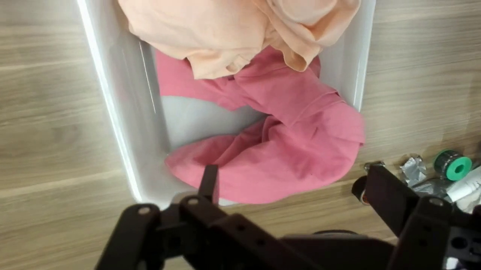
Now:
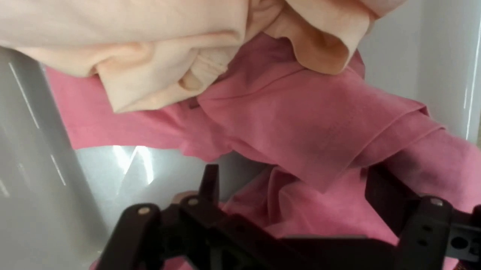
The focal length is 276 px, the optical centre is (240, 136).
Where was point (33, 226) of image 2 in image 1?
[144, 131]
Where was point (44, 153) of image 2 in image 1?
[148, 95]
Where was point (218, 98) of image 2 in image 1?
[244, 75]
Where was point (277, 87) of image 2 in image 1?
[273, 72]
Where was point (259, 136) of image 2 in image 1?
[262, 95]
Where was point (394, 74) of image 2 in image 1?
[332, 71]
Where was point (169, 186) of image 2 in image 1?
[207, 121]
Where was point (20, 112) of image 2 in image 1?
[141, 72]
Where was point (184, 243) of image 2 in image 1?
on the gripper
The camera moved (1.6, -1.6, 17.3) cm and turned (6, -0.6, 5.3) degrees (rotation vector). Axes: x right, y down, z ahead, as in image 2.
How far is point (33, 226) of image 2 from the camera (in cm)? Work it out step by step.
Same point in image 1: (144, 131)
Lens distortion: small
With the camera's turn undone = (144, 131) rotated by (-6, 0.6, -5.3) degrees = (148, 169)
Shift in x = 148 − 33 = 115 px
Pixels from centre = 148 − 240 = -92 px
Depth = (focal length × move right − pixels from centre × move ahead) ÷ shift = (276 × 1.6 − (-92) × 17.3) ÷ 115 = (441.6 − (-1591.6)) ÷ 115 = 2033.2 ÷ 115 = 17.7 cm
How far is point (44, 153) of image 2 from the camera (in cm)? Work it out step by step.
Same point in image 1: (148, 95)
Lens distortion: small
With the camera's turn undone = (148, 95) rotated by (-6, 0.6, -5.3) degrees = (150, 133)
Shift in x = 150 − 44 = 106 px
Pixels from centre = 150 − 240 = -90 px
Depth = (focal length × move right − pixels from centre × move ahead) ÷ shift = (276 × 1.6 − (-90) × 17.3) ÷ 106 = (441.6 − (-1557)) ÷ 106 = 1998.6 ÷ 106 = 18.9 cm
